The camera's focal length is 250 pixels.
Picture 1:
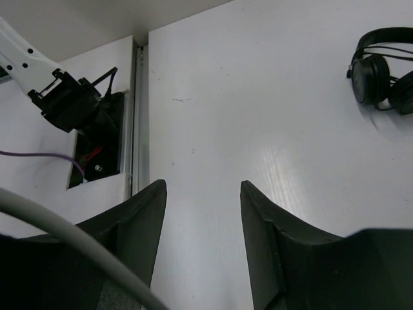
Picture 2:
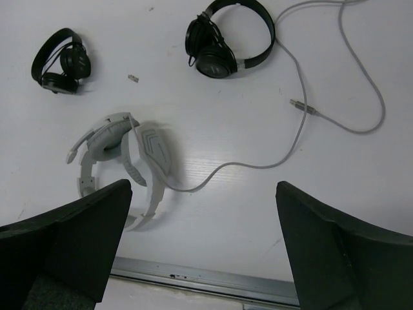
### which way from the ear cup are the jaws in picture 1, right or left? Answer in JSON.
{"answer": "left"}

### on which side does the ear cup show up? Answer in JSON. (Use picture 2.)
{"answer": "left"}

